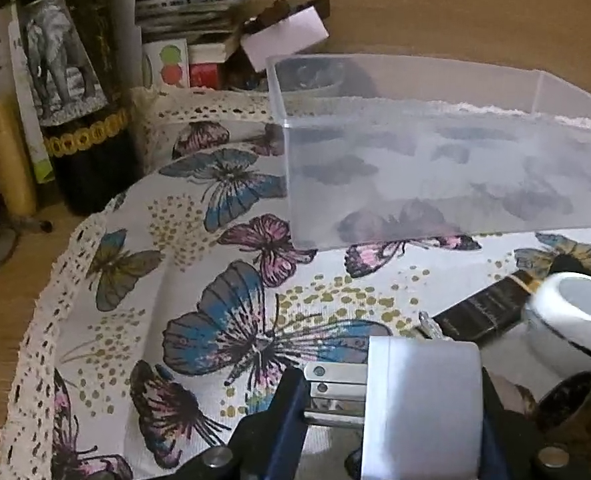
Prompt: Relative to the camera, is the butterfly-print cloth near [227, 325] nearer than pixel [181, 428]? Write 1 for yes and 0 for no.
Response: 0

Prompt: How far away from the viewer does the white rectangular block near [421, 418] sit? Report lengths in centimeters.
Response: 8.5 centimetres

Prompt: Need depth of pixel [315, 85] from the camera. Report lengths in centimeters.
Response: 32.1 centimetres

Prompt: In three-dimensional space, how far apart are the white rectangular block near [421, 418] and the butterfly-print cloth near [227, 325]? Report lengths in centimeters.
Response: 11.0 centimetres

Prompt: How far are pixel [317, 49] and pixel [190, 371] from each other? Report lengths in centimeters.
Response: 30.7 centimetres

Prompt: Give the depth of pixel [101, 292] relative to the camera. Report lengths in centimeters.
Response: 19.8 centimetres

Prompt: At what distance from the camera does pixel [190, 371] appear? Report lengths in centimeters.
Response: 15.8 centimetres

